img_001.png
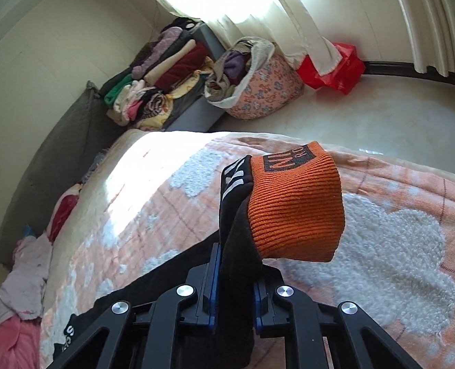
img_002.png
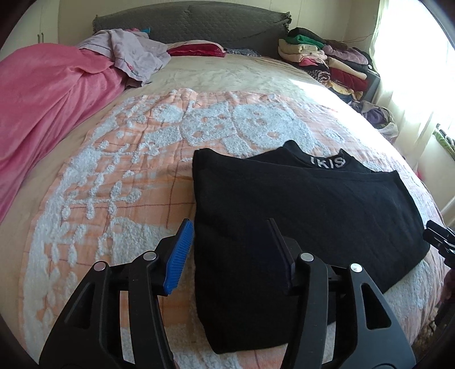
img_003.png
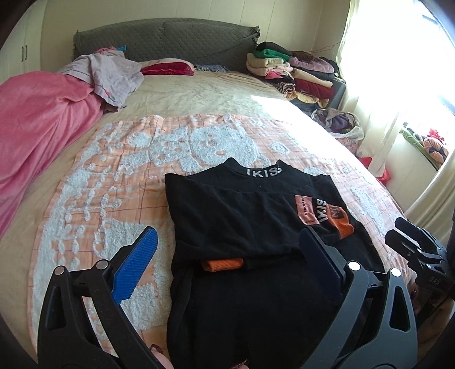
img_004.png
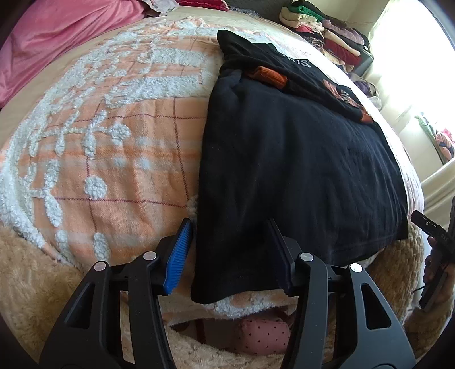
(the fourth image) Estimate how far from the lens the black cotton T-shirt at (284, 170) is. 5.5 inches or so.
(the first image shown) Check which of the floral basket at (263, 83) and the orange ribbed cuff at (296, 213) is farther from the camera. Farther: the floral basket
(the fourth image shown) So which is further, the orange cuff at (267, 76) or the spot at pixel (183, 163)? Looks like the orange cuff at (267, 76).
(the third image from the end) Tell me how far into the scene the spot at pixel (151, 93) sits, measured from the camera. Close to 18.2 inches.
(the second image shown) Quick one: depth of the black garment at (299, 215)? Roughly 6.8 inches from the viewpoint.
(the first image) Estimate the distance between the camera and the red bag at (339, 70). 35.6 inches from the camera.
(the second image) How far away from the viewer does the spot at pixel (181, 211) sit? The camera is 7.6 inches from the spot at pixel (181, 211).
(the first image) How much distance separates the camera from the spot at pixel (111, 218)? Roughly 18.8 inches from the viewpoint.
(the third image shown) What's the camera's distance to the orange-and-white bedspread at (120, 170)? It's roughly 13.3 inches from the lens.
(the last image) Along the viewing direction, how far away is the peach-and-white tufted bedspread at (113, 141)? The camera is 4.5 inches from the peach-and-white tufted bedspread at (113, 141).
